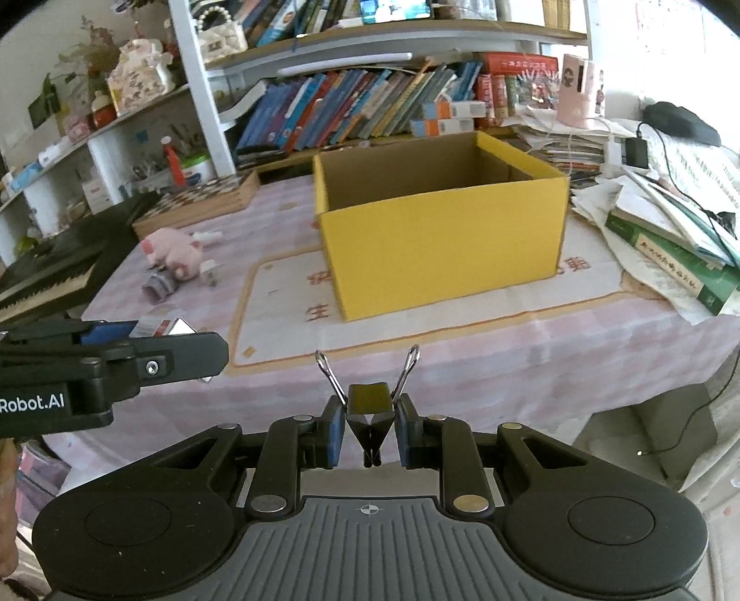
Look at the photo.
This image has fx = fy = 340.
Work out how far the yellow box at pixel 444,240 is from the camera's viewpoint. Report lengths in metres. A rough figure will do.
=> Maybe 0.30 meters.
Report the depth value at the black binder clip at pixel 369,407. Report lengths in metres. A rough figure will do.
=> It's about 0.11 meters away.
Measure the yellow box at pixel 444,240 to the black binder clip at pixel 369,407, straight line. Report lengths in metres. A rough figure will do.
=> I'd say 0.22 meters.
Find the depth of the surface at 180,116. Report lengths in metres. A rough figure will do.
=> The camera is 0.83 meters from the surface at 180,116.
